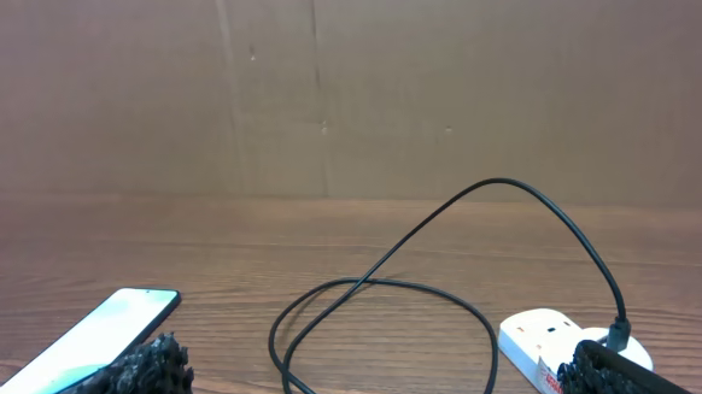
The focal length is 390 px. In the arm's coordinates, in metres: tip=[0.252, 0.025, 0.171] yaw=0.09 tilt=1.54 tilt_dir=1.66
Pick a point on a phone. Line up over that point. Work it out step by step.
Phone: pixel (118, 324)
Going straight down, the gripper lands: below the image
Offset right in the image ≈ -0.259 m
Offset up in the image ≈ 0.215 m
Image right, in the arm's axes = (cos(yaw), sin(yaw)) = (cos(0.09), sin(0.09)) = (0.996, 0.090)
Image up, in the arm's axes = (-sin(yaw), cos(yaw)) = (-0.090, 0.996)
Move = offset right * image right + offset up * image up = -0.259 * (0.996, 0.090) + 0.215 * (-0.090, 0.996) = (-0.277, 0.191) m
New position = tip + move = (0.252, 0.025) + (-0.277, 0.191) = (-0.025, 0.216) m
Length of the move = sqrt((-0.277)^2 + 0.191^2) = 0.336 m
Already lined up (within 0.02 m)? 0.336 >= 0.02, so no
